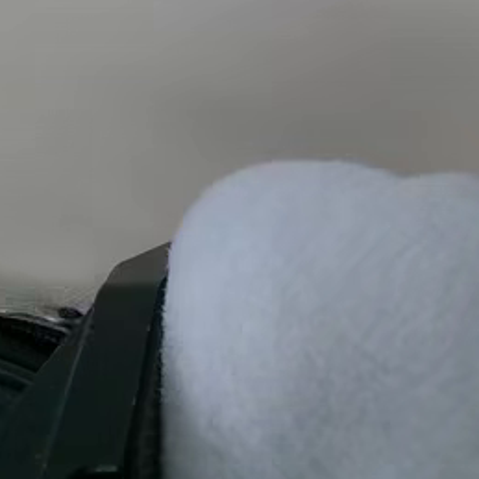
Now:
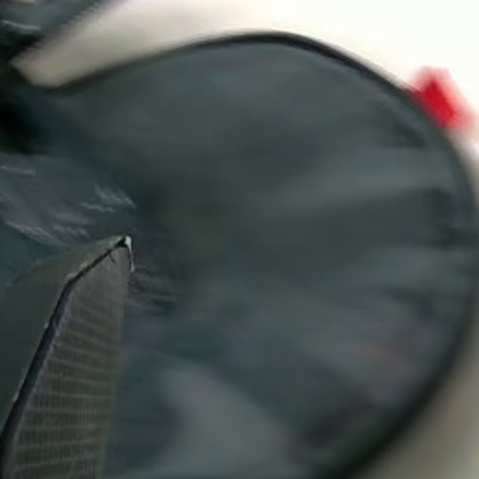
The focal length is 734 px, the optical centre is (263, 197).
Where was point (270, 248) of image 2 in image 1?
out of view
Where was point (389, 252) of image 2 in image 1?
out of view
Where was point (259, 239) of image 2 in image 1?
out of view
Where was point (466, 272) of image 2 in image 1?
out of view
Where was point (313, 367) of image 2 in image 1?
out of view
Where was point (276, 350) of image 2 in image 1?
out of view
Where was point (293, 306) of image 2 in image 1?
out of view
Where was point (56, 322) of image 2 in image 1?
on the gripper
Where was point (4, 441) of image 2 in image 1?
on the gripper
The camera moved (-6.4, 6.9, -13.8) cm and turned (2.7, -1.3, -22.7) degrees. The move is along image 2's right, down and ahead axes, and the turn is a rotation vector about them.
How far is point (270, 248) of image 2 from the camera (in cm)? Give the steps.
In image 1: out of view, so can't triangulate
Depth ≈ 20.8 cm
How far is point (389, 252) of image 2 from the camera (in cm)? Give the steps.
In image 1: out of view, so can't triangulate
Depth ≈ 20.7 cm
